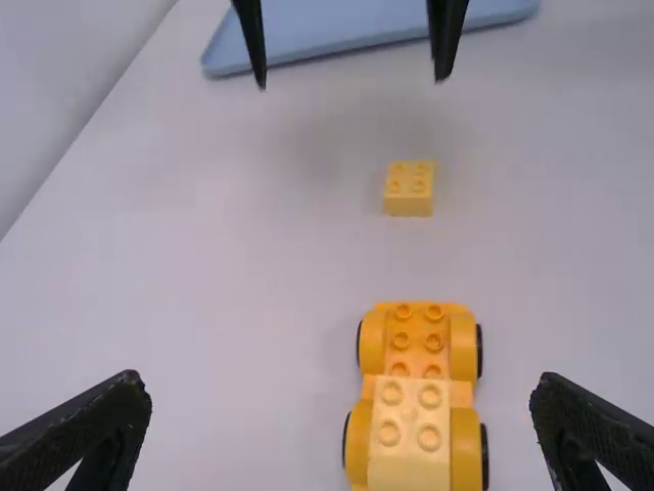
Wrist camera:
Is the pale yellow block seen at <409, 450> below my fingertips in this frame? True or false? True.
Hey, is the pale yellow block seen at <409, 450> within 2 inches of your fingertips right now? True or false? False.
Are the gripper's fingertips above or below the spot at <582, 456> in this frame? Above.
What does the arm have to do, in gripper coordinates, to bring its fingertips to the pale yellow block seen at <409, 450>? 1.1 inches right; 2.6 inches down; 1.4 inches forward.
